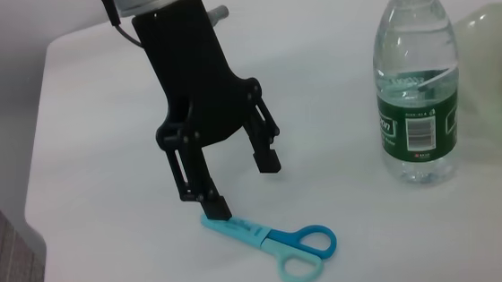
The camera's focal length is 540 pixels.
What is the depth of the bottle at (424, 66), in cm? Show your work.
Real span ≈ 5.6 cm
Opposite edges: (374, 69), (456, 65)
Span in the image = √((456 - 374)² + (69 - 65)²) = 82 px
Depth = focal length · real span / span in the image = 540 · 5.6 / 82 = 36.9 cm
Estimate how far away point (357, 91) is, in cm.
56.6
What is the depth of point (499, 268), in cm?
37.1
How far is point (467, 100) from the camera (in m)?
0.495
